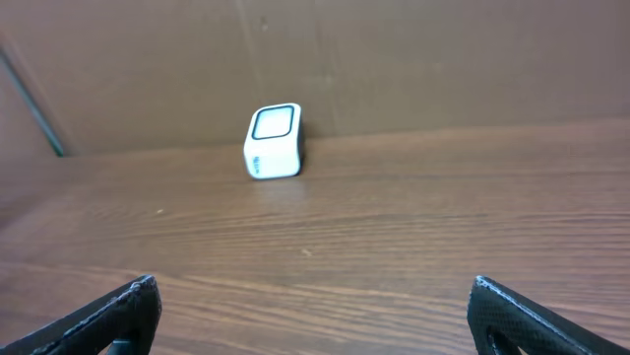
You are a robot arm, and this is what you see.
Please estimate how far the small white box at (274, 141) lies ahead of the gripper tips along its pointing axis. Round it.
Answer: 42 centimeters
How far should you strafe to line up with the small white box? Round it.
Answer: left: 6 centimeters
